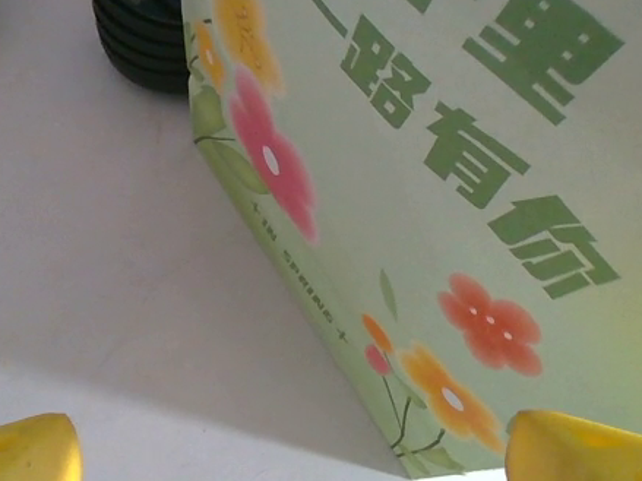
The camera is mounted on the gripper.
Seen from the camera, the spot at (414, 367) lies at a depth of 19 centimetres.
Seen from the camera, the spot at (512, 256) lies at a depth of 12 centimetres.
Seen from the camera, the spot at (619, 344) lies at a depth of 11 centimetres.
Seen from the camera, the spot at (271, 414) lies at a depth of 26 centimetres.
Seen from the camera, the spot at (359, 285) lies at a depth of 20 centimetres.
